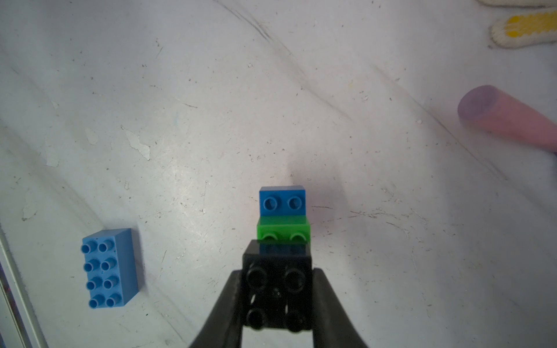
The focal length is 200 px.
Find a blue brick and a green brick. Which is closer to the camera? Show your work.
Blue brick: at (107, 248), depth ≈ 17.6 cm
Green brick: at (289, 227), depth ≈ 11.4 cm
Depths: 11.4 < 17.6
Closer to the camera: green brick
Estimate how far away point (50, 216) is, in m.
0.201
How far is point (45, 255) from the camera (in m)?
0.203
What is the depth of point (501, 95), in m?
0.142
